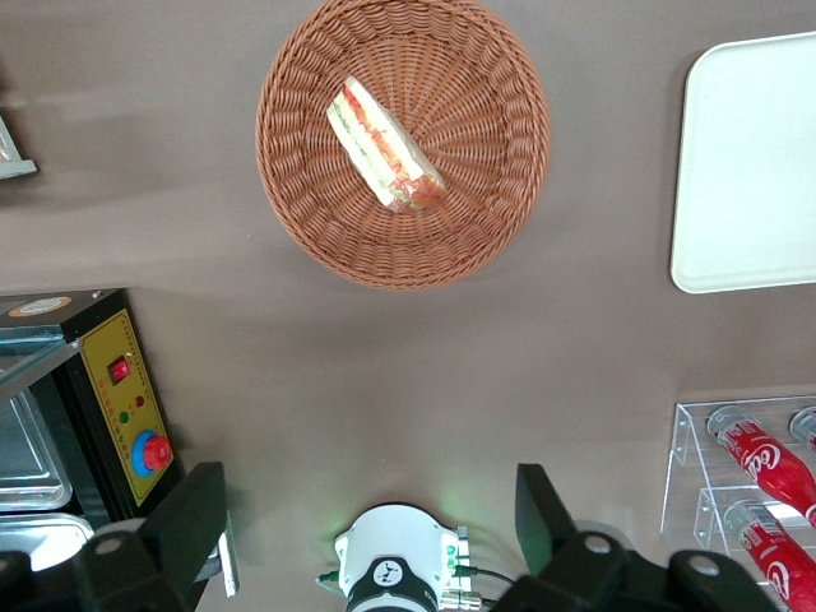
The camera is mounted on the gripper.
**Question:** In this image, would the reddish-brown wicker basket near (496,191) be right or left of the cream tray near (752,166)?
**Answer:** Left.

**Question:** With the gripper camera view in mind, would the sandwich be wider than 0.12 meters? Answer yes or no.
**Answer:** No.

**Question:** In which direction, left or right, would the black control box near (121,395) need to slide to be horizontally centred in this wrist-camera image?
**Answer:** Right.

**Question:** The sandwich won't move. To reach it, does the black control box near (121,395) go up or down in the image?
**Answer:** Up.

